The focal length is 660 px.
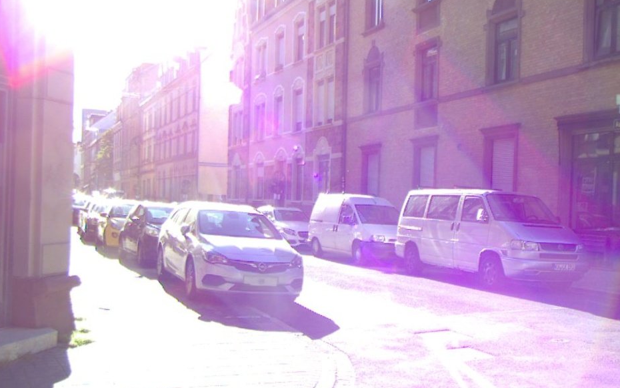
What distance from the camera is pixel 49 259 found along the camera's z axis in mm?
6677

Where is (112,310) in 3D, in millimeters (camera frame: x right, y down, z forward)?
(-2519, 1425, 8487)

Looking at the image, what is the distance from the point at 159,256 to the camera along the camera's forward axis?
40.5ft

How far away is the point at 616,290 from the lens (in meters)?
11.8

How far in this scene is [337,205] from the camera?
18.7m

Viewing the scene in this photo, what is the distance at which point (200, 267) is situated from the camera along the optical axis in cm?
971

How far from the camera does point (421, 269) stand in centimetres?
1530

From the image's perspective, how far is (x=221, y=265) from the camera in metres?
9.66

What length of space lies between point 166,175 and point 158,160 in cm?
451

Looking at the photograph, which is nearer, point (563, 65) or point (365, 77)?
point (563, 65)

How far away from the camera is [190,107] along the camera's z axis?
54.0 metres

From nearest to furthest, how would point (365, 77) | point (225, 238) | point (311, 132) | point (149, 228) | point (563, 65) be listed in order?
point (225, 238) < point (149, 228) < point (563, 65) < point (365, 77) < point (311, 132)

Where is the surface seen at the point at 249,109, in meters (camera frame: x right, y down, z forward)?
(-3.65, -4.89, 40.01)

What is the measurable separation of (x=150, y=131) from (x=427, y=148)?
5330 centimetres

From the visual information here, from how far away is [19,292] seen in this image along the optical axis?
647 cm

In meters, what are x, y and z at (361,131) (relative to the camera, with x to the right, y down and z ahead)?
(2.07, -2.44, 26.61)

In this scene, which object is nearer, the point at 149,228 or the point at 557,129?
the point at 149,228

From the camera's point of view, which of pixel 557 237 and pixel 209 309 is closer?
pixel 209 309

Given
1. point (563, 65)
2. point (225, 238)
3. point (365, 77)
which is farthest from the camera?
point (365, 77)

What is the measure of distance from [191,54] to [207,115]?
5565 mm

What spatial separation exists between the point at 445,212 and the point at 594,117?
4.50 m

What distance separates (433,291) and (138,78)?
72.4 metres

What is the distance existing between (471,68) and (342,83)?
8859mm
